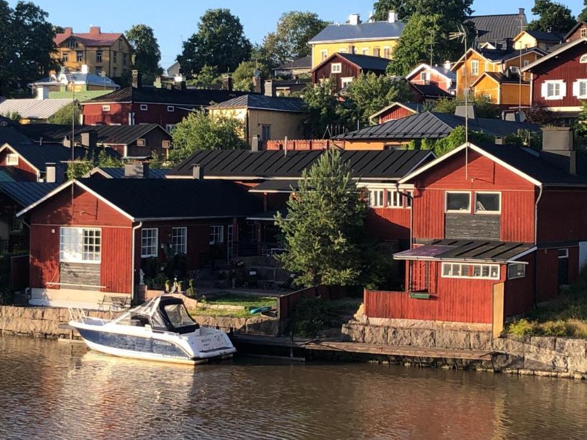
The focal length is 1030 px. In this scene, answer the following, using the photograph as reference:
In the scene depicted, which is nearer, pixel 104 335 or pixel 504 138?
pixel 104 335

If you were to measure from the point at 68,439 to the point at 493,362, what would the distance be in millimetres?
13386

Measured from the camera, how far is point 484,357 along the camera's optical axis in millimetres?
32149

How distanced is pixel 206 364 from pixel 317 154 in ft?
54.1

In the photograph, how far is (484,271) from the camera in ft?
112

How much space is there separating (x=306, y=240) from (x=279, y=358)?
491 cm

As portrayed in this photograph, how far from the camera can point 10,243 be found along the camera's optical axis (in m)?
46.0

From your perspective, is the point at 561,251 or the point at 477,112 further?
the point at 477,112

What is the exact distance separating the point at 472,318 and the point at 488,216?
15.1 feet

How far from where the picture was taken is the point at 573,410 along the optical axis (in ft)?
92.8

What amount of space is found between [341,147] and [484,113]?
43.6 feet

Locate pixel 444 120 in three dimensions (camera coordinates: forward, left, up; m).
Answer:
(53.89, -7.91, 5.22)

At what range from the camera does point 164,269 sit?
40719mm

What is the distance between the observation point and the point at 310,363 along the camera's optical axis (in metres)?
34.4

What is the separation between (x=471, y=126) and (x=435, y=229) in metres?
14.9

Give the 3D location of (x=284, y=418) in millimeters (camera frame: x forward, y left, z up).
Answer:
(28159, 234, -5379)

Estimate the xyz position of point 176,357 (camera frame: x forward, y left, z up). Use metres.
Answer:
(34.46, 3.86, -4.56)

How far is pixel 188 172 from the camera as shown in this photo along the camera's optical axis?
50.5 metres

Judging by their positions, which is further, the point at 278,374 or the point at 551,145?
the point at 551,145

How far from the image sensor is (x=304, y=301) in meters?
36.4

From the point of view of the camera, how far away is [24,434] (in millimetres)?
27320

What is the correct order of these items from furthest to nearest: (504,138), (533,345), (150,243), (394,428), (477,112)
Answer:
1. (477,112)
2. (504,138)
3. (150,243)
4. (533,345)
5. (394,428)

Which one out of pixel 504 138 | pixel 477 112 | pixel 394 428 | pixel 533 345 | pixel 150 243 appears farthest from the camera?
pixel 477 112
